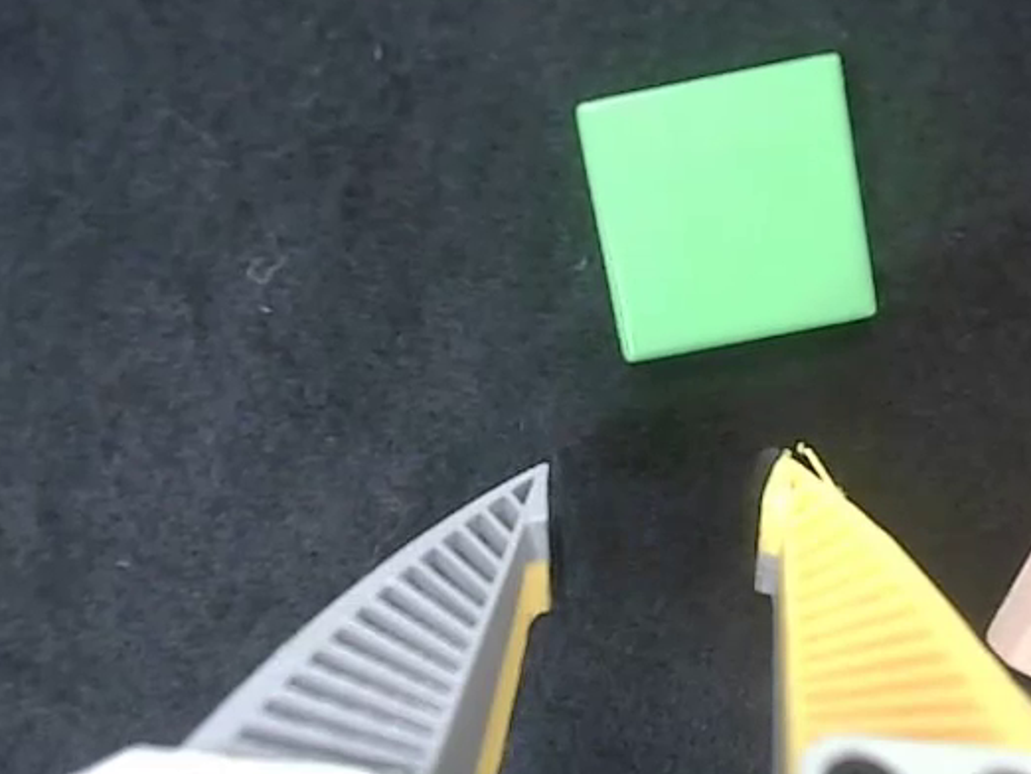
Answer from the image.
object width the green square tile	3.5 centimeters
